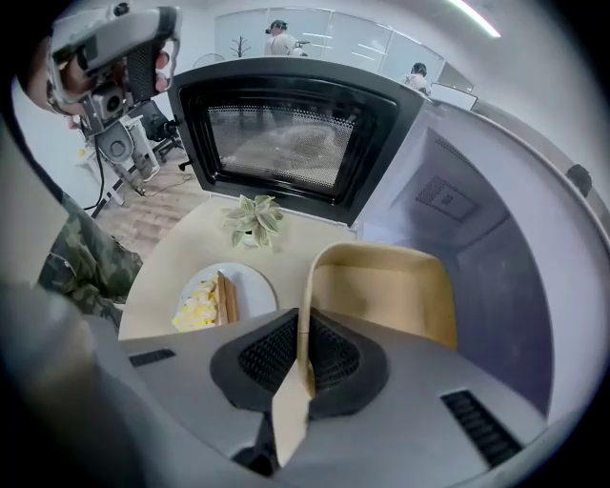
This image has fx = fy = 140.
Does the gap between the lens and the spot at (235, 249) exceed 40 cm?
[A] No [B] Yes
[A] No
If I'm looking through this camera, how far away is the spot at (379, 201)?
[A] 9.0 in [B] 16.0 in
[A] 9.0 in
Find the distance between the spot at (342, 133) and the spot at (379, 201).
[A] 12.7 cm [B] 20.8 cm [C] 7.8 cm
[A] 12.7 cm
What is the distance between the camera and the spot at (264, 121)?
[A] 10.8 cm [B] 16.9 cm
[B] 16.9 cm
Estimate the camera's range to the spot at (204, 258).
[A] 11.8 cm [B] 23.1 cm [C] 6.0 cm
[B] 23.1 cm
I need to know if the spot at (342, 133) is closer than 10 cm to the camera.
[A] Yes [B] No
[B] No
